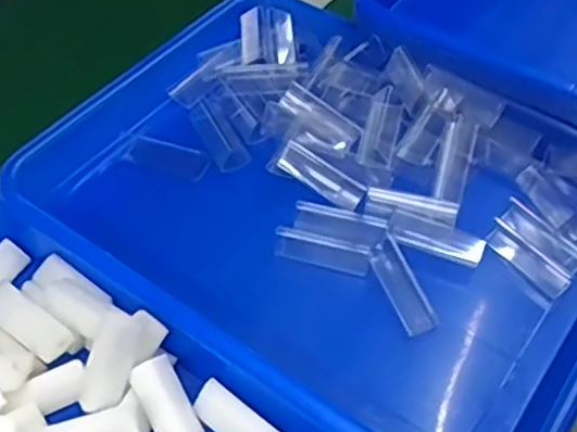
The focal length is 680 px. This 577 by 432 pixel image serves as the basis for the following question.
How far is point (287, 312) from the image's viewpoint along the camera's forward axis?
0.37 metres

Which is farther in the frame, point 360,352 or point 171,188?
point 171,188

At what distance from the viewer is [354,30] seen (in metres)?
0.48

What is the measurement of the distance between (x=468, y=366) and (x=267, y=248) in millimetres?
130

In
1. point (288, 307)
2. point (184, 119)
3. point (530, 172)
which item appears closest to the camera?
point (288, 307)

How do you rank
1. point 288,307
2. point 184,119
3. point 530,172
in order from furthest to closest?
point 184,119
point 530,172
point 288,307

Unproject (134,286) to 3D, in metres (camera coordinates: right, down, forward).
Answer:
(-0.078, 0.036, 0.353)

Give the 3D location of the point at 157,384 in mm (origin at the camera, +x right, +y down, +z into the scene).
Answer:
(-62, 79, 324)

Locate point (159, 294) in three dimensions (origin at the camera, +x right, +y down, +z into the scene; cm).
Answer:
(-6.5, 4.0, 34.8)

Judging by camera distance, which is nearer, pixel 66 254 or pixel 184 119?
pixel 66 254

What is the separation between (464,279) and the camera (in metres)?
0.38

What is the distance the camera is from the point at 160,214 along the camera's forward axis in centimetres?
41.0

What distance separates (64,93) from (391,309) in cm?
194.0

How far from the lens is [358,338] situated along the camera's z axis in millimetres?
360

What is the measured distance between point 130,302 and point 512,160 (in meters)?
0.24

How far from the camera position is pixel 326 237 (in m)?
0.39

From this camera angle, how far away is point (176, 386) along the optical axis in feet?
1.09

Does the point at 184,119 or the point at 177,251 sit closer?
the point at 177,251

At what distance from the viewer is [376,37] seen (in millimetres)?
465

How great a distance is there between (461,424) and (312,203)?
0.15 meters

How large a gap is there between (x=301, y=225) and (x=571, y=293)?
0.16 metres

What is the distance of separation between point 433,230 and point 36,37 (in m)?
2.07

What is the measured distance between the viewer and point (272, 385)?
31.7cm
